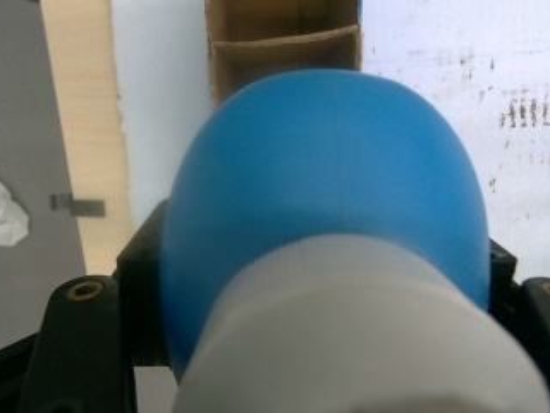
Along the optical axis, the spot at (28, 195) is offset behind the spot at (188, 128) by 696mm.
Measured from the camera, the spot at (6, 324) is 1201mm away.
From the lens, the spot at (19, 93) is about 1055mm away.
